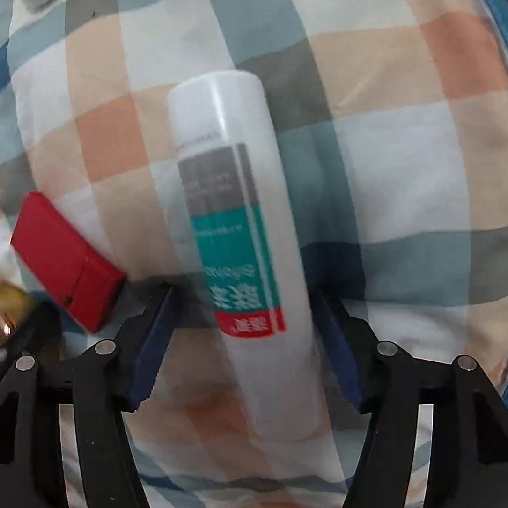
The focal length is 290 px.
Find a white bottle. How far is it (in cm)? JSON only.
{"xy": [219, 118], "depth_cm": 7.6}
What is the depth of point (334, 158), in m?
0.089
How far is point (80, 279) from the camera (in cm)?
10.9
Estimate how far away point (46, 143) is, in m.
0.103
